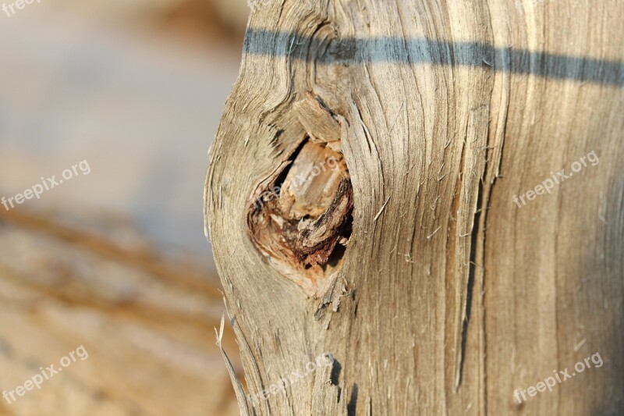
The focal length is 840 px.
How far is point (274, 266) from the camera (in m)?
0.248
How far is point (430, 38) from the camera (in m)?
0.227
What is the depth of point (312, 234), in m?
0.238
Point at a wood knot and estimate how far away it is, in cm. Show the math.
Position in the image: (306, 205)
Edge pixels: (297, 283), (319, 102)
Apparent size = sqrt((319 - 297)**2 + (283 - 102)**2) = 182 px
True size ~ 5.3 cm
Depth = focal length * true size / apparent size = 840 * 5.3 / 182 = 24.5 cm
